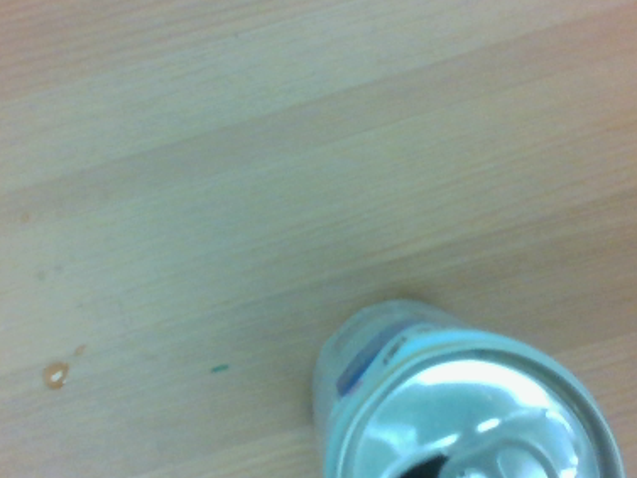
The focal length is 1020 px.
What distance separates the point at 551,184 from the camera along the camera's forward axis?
323 millimetres

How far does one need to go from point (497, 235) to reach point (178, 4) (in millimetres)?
124

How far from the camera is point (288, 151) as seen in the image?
1.052 feet

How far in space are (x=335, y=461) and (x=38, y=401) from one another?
0.148m

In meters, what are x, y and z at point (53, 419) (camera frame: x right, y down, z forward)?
(-0.081, 0.055, 0.311)

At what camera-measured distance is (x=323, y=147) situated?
32.1 cm

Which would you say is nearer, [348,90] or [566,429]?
[566,429]

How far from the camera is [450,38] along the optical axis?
325mm

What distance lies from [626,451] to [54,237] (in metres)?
0.186

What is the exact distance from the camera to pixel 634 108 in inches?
12.85

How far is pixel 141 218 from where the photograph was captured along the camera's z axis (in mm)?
317

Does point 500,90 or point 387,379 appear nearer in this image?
point 387,379

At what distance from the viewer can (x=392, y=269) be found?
0.319 m

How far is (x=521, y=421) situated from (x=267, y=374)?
13.4cm

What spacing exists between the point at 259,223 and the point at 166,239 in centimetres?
2.9

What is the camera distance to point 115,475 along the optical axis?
311 millimetres

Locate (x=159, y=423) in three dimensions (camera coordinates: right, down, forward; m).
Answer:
(-0.049, 0.056, 0.313)

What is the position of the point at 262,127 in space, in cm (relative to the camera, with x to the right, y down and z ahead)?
(-1.8, -3.5, 32.1)

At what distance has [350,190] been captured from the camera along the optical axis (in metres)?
0.321

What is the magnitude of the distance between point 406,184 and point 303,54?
53mm

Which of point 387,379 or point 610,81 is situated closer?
point 387,379
